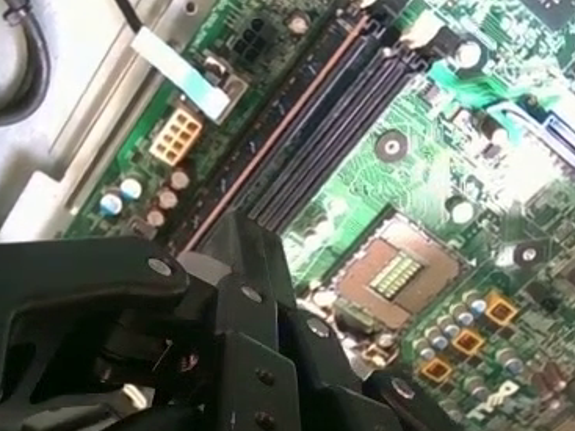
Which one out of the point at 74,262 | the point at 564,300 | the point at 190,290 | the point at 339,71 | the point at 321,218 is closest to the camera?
the point at 74,262

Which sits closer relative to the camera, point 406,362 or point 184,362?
point 184,362

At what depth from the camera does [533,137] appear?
0.23 meters

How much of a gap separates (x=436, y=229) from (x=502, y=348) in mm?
68

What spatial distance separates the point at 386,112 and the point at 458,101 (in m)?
0.03

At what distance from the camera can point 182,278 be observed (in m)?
0.11

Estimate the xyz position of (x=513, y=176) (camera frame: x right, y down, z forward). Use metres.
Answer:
(0.083, -0.014, 0.241)

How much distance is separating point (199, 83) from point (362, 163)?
0.07 metres

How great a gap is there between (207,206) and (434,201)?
0.288 feet

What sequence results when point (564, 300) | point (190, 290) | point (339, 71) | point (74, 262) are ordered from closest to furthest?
1. point (74, 262)
2. point (190, 290)
3. point (339, 71)
4. point (564, 300)

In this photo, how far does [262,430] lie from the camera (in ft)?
0.26

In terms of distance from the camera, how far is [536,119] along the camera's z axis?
22.5cm

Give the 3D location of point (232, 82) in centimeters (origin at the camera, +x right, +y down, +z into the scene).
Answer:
(-1.9, -4.4, 21.0)

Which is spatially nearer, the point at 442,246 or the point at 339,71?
the point at 339,71

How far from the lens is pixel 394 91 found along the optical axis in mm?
218

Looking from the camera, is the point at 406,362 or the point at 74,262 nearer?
the point at 74,262

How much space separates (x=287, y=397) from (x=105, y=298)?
32mm

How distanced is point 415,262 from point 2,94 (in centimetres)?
17.1

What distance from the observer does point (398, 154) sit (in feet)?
0.76

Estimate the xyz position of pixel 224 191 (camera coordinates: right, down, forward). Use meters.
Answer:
(-0.021, -0.008, 0.211)

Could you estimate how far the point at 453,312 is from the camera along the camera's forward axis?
262 millimetres

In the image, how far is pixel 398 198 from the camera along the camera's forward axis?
0.24 metres

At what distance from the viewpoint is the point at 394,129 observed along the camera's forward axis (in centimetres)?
22.9
